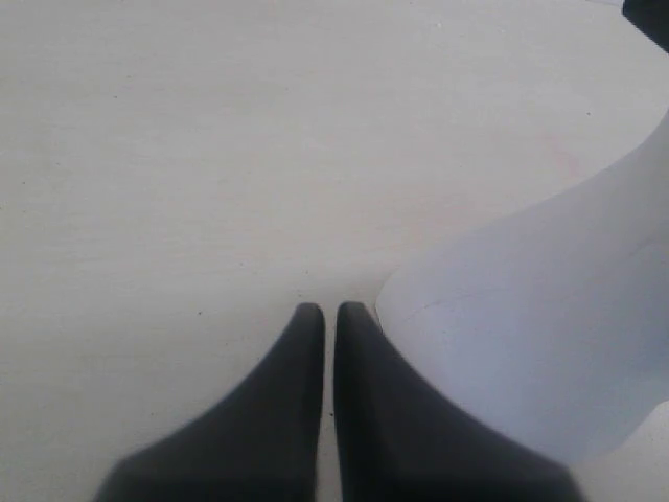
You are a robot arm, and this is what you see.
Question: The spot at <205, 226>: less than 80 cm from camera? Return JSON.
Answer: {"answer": true}

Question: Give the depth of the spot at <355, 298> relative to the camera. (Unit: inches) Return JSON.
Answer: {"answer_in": 13.5}

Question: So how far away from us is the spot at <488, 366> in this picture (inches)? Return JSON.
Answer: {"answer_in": 10.5}

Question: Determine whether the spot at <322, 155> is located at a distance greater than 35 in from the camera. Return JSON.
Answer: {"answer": false}

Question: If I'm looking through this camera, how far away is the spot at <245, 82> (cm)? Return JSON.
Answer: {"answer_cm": 42.3}

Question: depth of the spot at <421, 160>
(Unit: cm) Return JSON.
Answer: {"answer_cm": 44.0}

